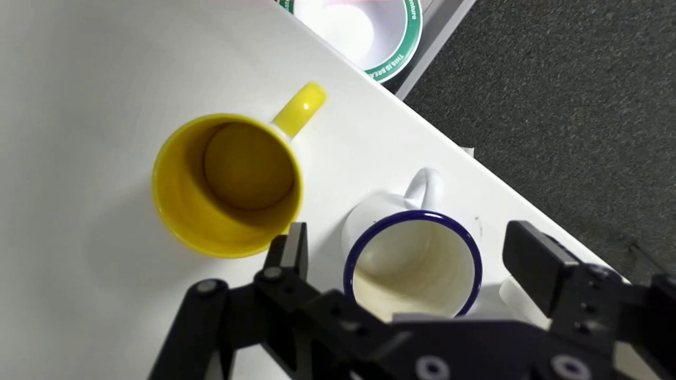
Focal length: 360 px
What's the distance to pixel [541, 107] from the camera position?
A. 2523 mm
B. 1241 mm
B

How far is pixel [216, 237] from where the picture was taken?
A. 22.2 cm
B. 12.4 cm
A

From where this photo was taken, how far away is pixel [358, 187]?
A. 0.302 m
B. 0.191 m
A

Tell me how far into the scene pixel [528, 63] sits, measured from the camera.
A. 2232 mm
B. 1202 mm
B

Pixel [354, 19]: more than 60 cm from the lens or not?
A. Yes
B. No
B

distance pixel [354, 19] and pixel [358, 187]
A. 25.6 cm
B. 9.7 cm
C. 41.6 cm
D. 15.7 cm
A

